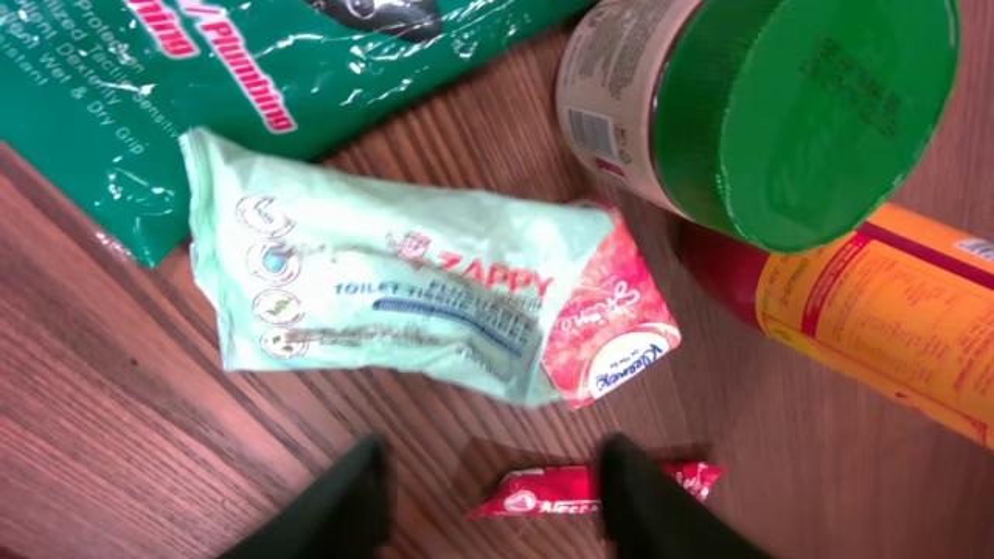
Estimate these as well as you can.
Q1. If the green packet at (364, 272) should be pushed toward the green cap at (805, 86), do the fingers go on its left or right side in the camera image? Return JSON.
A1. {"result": "left"}

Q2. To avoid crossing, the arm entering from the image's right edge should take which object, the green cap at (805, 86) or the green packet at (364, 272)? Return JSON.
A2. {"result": "the green cap"}

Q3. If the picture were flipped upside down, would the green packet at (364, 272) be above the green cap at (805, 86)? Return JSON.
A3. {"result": "yes"}

